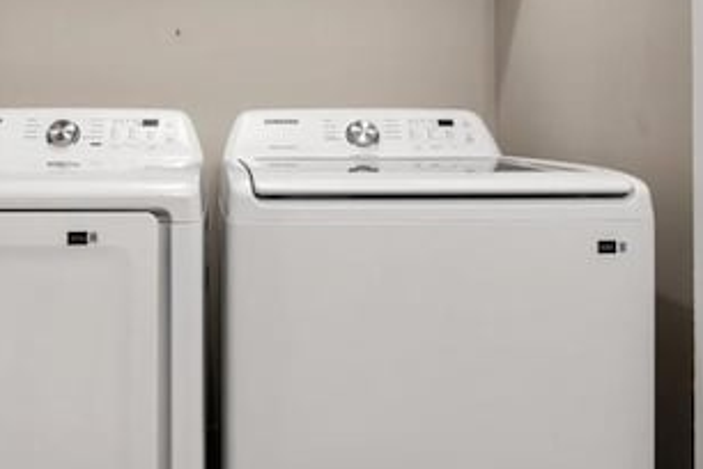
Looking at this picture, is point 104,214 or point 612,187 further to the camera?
point 612,187

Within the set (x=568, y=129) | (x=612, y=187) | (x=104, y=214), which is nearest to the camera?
(x=104, y=214)

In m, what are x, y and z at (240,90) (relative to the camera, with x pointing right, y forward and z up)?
(-0.30, 1.88, 0.38)

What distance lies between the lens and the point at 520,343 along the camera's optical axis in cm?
115

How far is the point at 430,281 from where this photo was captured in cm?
112

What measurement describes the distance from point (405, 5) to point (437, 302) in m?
1.10

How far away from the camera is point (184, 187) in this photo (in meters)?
1.04

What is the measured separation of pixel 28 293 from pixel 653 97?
111 cm

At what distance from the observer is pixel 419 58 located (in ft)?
6.53

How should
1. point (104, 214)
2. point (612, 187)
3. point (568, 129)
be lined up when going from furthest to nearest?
point (568, 129), point (612, 187), point (104, 214)

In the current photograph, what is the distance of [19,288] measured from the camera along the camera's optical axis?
38.5 inches

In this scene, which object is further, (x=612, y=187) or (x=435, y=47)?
(x=435, y=47)

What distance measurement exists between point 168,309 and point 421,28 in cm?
123

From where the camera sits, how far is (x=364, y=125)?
164 centimetres

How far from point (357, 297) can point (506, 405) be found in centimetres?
27

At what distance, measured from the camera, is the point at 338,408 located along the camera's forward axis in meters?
1.11

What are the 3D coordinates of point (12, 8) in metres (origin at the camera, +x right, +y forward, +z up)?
(-0.88, 1.71, 0.59)

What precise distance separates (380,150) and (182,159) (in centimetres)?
43

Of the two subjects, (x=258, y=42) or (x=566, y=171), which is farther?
(x=258, y=42)

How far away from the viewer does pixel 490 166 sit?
155 cm

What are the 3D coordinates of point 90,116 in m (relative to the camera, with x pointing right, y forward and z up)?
(-0.57, 1.49, 0.26)

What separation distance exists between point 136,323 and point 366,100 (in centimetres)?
112

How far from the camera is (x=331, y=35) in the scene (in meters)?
1.92
